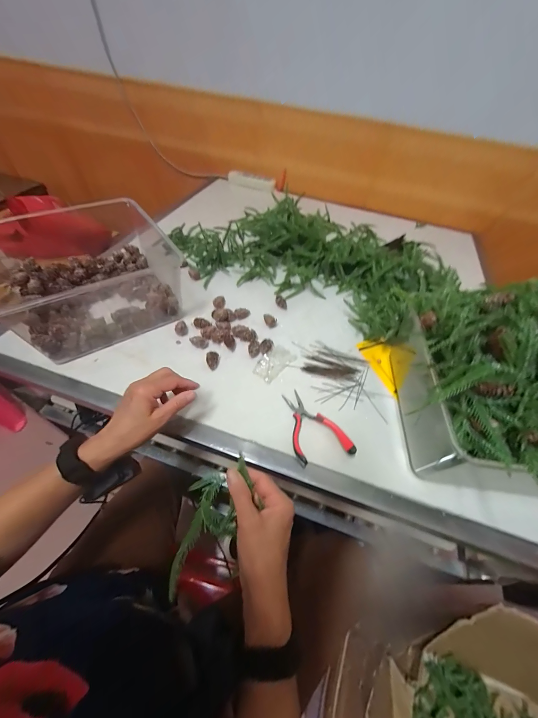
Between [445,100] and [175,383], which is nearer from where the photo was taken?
[175,383]

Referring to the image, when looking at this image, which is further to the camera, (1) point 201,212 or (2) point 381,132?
(1) point 201,212

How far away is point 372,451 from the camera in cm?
43.1

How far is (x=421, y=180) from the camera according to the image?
0.97m

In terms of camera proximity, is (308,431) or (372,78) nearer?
(308,431)

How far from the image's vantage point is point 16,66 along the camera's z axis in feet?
3.44

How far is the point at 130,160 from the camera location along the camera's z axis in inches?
50.89

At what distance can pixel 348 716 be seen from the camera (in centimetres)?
50.8

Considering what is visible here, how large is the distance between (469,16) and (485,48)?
12.4 cm

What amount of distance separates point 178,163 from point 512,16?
3.927ft

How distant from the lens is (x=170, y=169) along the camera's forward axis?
1311 millimetres

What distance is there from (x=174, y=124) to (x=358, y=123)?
69.3cm

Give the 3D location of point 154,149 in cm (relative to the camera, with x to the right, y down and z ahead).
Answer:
(-50.0, -91.8, 121.0)

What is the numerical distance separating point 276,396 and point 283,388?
21 mm

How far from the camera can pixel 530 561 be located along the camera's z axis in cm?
34.3

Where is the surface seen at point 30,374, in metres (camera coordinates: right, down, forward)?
(-0.422, 0.030, 0.484)

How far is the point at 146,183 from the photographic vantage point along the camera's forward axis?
1.42 metres

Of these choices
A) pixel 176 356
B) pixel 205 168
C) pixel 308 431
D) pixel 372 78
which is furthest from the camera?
pixel 205 168

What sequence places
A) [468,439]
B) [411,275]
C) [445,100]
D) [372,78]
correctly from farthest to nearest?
1. [445,100]
2. [372,78]
3. [411,275]
4. [468,439]

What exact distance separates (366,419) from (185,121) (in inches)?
48.86

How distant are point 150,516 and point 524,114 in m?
1.63

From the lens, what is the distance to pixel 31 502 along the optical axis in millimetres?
307

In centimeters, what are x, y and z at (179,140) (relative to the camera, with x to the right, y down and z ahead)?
(-36.3, -89.3, 112.9)
